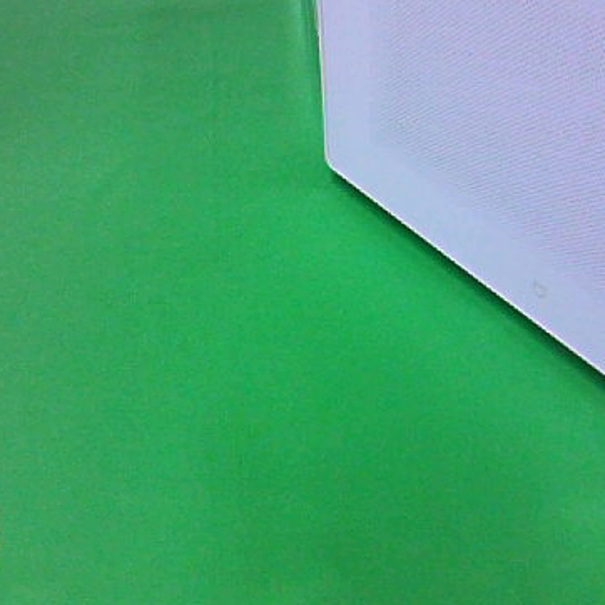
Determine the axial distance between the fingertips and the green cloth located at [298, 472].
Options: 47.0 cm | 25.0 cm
25.0 cm
